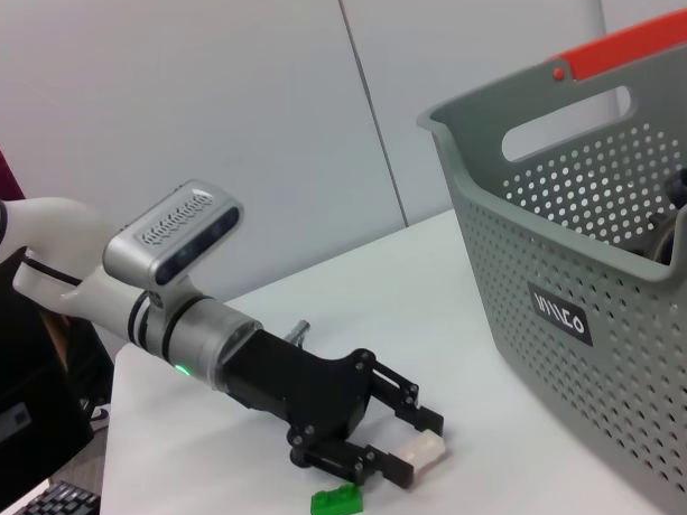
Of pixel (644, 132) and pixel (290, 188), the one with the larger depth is pixel (290, 188).
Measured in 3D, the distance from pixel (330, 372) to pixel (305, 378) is seventeen millimetres.
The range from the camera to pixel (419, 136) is eight hundred forty-three millimetres.
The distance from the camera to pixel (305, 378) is four hundred fifty-two millimetres.
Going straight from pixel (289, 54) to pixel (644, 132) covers four hundred seven millimetres.
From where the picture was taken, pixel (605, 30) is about eight hundred forty-nine millimetres away.
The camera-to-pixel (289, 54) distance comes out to seven hundred eighty millimetres.
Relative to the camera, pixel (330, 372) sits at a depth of four hundred fifty-seven millimetres.
